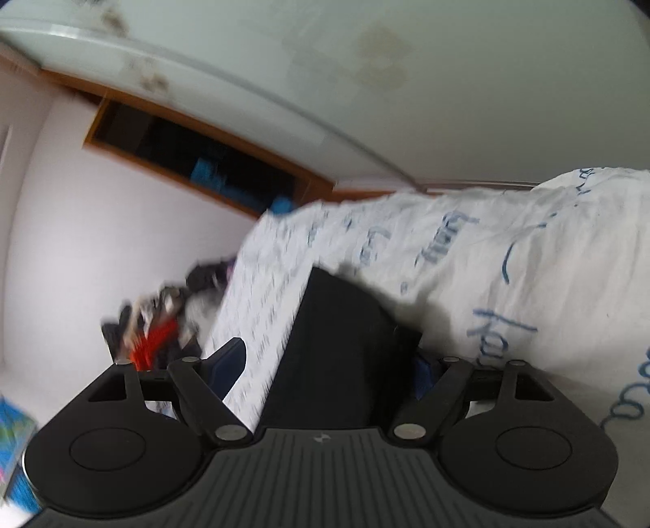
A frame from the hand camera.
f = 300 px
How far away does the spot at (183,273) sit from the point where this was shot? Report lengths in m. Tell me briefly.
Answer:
I'd say 2.45 meters.
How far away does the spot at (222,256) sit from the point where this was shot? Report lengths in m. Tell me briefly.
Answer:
I'd say 2.54 meters.
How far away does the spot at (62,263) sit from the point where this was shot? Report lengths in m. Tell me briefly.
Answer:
I'd say 2.05 meters.
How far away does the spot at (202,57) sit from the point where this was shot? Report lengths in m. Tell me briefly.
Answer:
I'd say 0.50 meters.
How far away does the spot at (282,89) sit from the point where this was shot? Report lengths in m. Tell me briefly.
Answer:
I'd say 0.55 meters.
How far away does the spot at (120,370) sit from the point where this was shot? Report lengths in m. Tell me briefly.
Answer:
I'd say 0.07 meters.
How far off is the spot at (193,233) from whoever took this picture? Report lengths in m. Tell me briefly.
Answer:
Maybe 2.42 meters.
